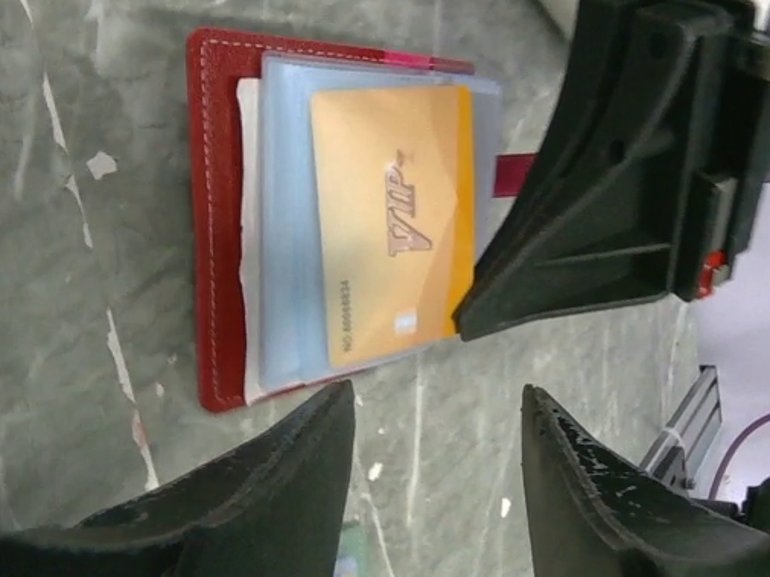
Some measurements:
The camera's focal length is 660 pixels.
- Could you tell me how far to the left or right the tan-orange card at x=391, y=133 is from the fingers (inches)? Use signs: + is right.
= -0.6
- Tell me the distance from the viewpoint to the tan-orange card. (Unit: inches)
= 7.5
